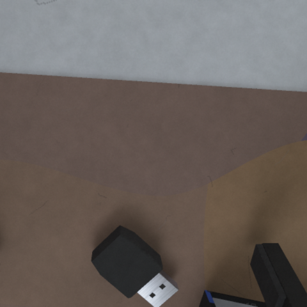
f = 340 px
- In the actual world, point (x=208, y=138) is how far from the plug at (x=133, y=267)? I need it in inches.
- approximately 2.1 in
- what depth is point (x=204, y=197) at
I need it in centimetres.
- approximately 12.9 cm
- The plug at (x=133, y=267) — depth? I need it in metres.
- approximately 0.123 m
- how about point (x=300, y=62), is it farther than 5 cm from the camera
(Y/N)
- Y
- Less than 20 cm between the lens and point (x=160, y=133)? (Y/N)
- Y
